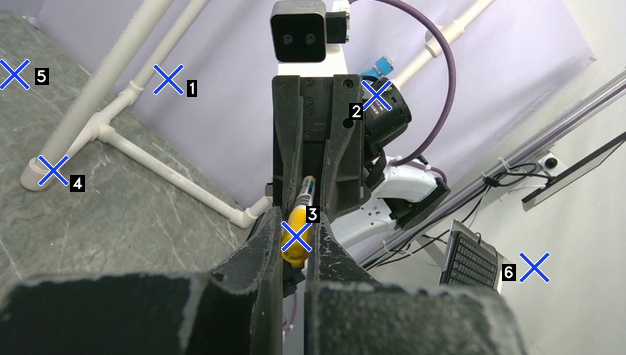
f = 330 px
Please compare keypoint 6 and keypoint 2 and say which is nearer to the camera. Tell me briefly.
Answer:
Keypoint 2, by the look of it.
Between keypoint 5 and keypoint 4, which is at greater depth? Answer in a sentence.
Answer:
The more distant is keypoint 5.
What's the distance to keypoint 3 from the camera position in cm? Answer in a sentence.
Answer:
It's roughly 10.8 cm from the lens.
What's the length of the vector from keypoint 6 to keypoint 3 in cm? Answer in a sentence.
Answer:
My estimate is 134.8 cm.
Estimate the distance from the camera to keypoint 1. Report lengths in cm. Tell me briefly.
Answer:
Estimated at 79.0 cm.
